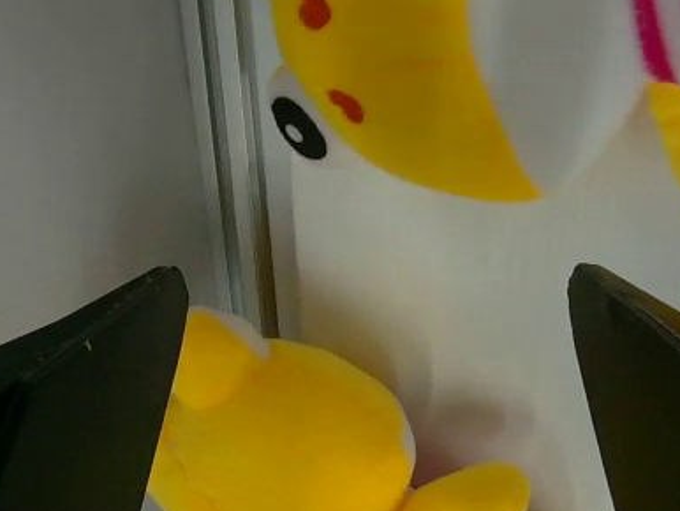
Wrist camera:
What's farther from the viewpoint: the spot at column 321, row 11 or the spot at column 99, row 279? The spot at column 99, row 279
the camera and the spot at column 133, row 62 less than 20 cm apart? No
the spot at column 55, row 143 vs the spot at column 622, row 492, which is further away The spot at column 55, row 143
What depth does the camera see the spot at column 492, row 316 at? 26.6 cm
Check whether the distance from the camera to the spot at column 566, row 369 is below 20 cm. No
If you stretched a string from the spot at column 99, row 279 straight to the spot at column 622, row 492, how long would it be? 23.5 cm
